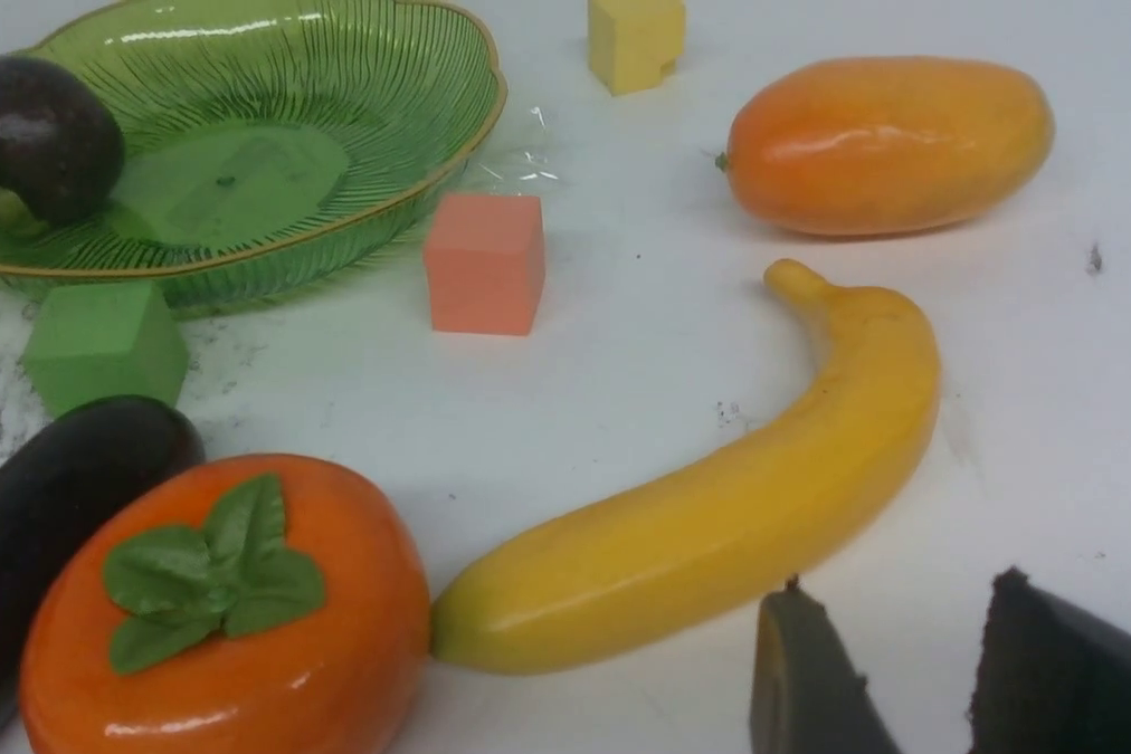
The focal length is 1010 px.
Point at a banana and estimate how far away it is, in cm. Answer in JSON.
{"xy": [671, 551], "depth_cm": 24.7}
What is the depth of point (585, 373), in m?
0.341
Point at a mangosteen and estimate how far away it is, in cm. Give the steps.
Location: (35, 135)
Edges: (36, 57), (36, 235)
Size in the image = 235 - 57 = 178 px
Physical size ≈ 7.0 cm
Depth = focal length * physical size / size in the image = 1010 * 7.0 / 178 = 39.7 cm
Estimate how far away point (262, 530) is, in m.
0.219
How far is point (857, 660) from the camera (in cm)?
25.3
